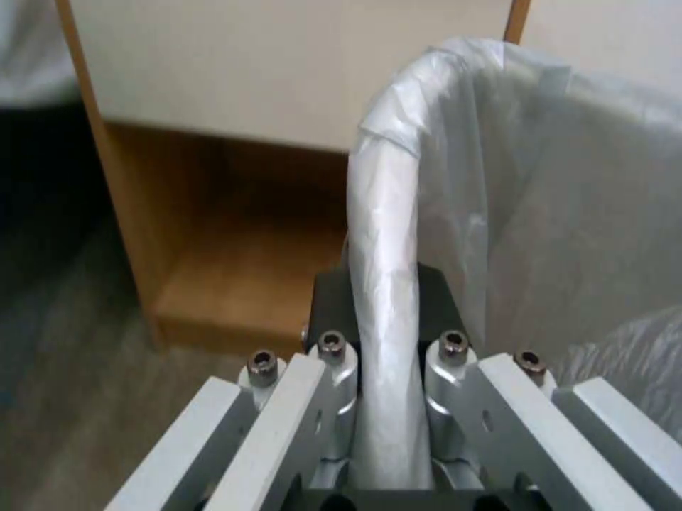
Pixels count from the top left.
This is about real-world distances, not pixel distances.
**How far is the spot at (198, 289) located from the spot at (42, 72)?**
Just about 10.1 inches.

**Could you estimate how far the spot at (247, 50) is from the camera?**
I'd estimate 11.6 inches.

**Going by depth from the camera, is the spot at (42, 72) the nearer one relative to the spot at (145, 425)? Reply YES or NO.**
YES

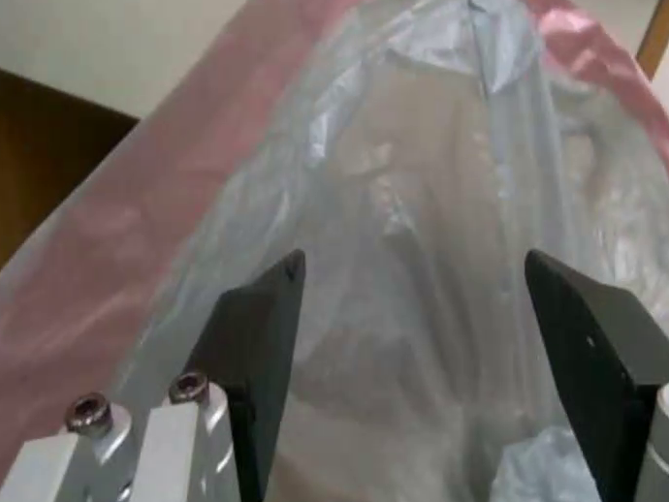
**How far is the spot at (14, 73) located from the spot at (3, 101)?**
Just about 2.1 inches.

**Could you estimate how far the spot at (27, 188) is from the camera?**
I'd estimate 14.5 inches.

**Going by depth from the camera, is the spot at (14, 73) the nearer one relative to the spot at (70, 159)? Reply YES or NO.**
YES

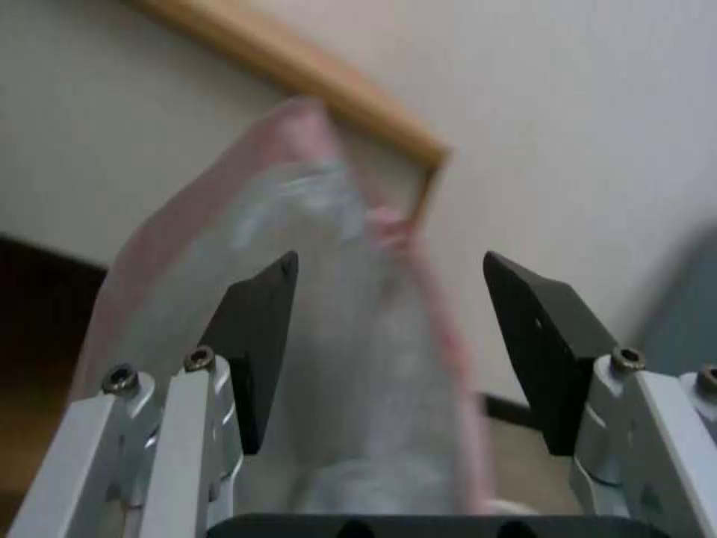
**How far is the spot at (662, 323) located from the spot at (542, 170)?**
Just about 19.3 inches.

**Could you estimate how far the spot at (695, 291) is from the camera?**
I'd estimate 32.1 inches.

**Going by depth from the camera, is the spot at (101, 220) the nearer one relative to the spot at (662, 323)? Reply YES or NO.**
YES

